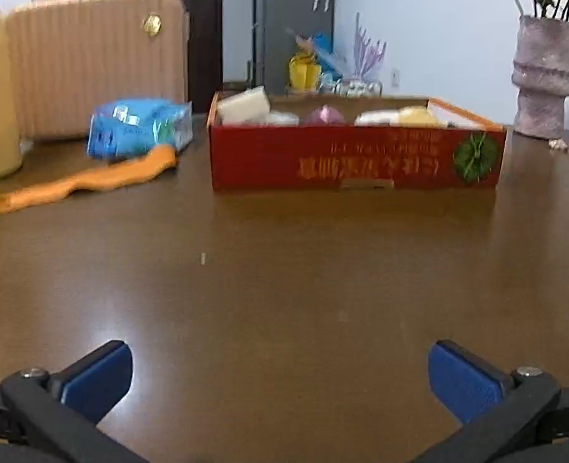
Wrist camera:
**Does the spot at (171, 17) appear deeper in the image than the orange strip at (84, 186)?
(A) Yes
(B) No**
A

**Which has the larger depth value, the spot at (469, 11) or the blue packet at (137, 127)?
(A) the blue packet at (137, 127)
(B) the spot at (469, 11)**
B

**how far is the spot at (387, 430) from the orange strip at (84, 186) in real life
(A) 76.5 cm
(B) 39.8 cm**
B

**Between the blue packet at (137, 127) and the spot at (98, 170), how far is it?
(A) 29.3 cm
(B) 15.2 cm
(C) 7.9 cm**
C

